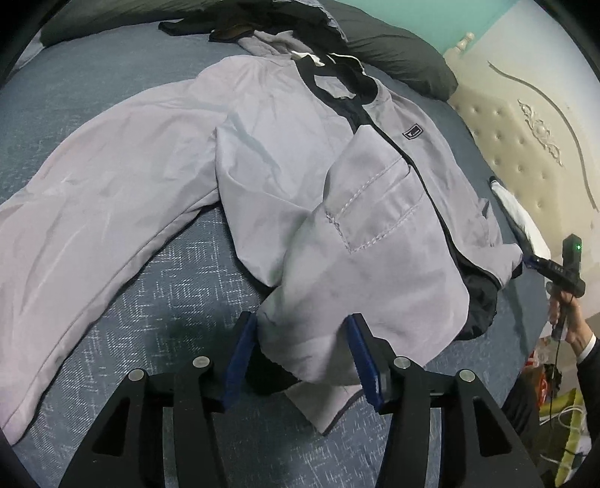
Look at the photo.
range to the blue bedspread near <168, 282> ... 14.2 centimetres.
camera depth of the light grey jacket near <300, 180> ... 21.0 centimetres.
range to point <354, 59> ... 46.0 centimetres.
